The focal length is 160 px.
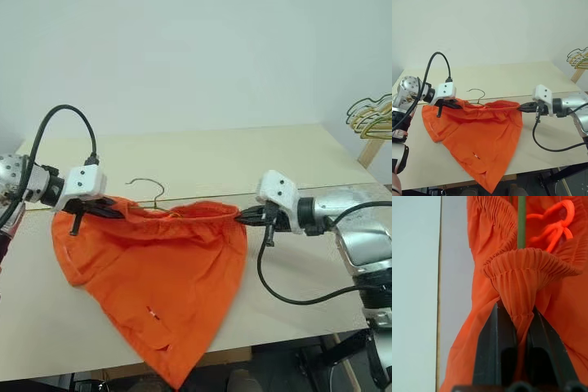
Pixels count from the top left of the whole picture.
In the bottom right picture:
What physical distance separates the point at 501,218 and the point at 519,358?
9.5cm

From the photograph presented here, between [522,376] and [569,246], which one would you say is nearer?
[522,376]

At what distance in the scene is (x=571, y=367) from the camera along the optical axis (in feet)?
0.178

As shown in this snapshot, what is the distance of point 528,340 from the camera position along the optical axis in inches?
2.47

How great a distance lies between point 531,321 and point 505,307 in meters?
0.012

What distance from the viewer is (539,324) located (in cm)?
6.5

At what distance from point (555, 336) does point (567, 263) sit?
3.4 cm

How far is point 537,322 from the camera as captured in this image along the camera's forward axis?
6.6 centimetres

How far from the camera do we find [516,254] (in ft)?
0.201

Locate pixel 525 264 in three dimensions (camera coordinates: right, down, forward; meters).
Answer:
(0.014, -0.012, 0.064)

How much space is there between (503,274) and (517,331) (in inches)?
0.95

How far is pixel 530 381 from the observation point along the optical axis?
6.4cm

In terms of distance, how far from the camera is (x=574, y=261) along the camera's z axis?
9.0 centimetres

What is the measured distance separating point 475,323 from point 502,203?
0.085m

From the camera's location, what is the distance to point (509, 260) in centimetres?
6.3

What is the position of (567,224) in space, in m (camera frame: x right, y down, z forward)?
(0.052, -0.047, 0.105)

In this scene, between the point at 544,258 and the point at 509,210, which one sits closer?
the point at 544,258

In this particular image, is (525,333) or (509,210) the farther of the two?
(509,210)

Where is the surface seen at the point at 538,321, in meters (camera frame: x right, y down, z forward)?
(0.020, 0.011, 0.066)

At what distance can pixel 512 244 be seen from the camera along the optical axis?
8.5cm
